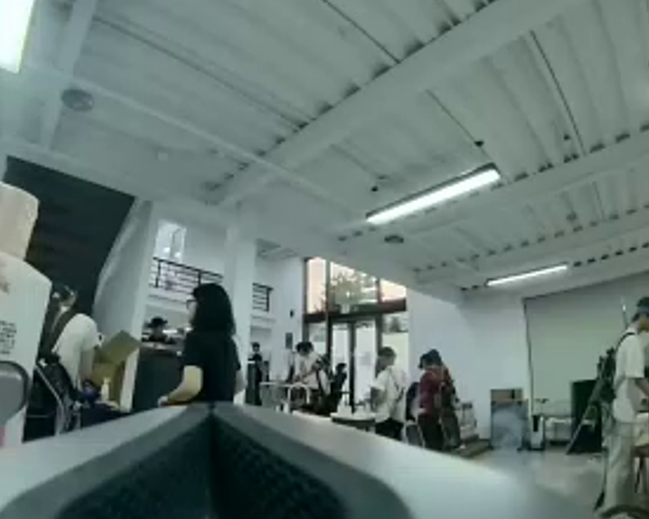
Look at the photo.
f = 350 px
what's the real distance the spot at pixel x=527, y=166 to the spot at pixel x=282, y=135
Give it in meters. 2.250 m
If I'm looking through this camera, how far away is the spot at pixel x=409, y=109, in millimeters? I'd estimate 2500 mm.
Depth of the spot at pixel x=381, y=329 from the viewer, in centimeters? I'd estimate 572.6 cm.
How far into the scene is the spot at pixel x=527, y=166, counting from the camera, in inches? Close to 126.0 in.
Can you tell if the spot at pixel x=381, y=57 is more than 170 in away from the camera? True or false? false
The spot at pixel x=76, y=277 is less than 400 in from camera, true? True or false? true
